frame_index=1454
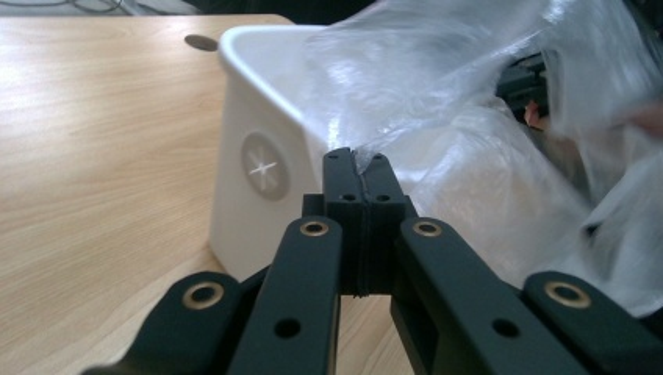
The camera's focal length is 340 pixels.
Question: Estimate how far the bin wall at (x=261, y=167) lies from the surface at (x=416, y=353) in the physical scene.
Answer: 120 mm

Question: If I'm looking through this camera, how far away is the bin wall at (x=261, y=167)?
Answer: 168 mm

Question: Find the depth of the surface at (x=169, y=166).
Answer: 298 mm

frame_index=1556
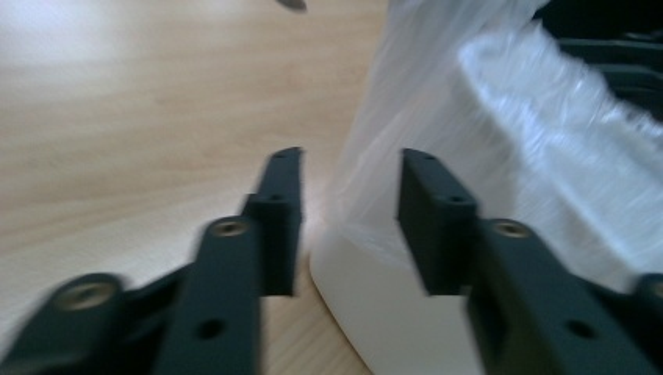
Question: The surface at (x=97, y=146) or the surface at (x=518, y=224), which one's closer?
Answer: the surface at (x=518, y=224)

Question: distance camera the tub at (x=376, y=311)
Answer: 181 mm

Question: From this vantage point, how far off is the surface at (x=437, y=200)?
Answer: 78 mm

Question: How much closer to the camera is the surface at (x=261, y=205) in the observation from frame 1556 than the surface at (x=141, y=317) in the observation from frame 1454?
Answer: 126 mm

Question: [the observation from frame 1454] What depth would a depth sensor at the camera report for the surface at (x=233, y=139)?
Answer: 176 mm

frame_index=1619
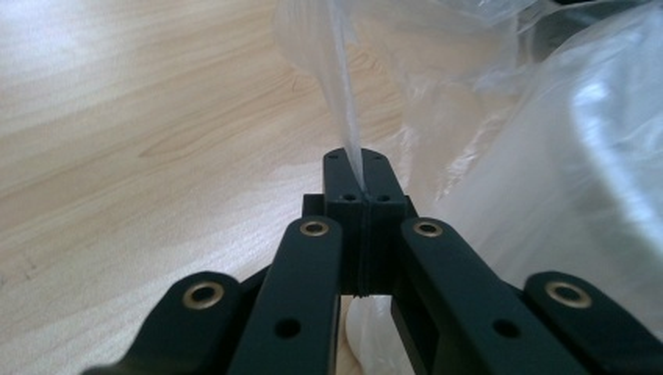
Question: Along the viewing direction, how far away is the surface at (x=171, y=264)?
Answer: 174 mm

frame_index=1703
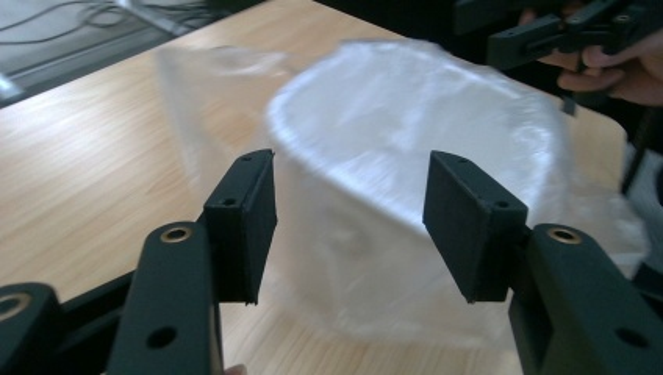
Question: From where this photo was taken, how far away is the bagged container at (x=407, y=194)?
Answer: 136 mm

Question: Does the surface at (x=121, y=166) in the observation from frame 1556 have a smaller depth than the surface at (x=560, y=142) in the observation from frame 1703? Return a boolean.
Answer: false

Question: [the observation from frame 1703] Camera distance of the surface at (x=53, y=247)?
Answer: 268 mm

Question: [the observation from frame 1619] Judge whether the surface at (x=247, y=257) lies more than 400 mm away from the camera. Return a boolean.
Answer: false

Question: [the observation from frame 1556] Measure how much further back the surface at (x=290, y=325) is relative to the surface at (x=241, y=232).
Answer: 122 mm

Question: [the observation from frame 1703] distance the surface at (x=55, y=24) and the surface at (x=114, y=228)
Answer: 1923 mm

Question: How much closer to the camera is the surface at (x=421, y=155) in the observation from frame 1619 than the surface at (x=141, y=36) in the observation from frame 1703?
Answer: 1351 mm

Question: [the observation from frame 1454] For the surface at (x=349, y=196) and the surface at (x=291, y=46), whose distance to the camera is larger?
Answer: the surface at (x=291, y=46)

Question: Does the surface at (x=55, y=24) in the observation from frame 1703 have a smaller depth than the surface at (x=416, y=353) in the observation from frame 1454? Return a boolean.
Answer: false

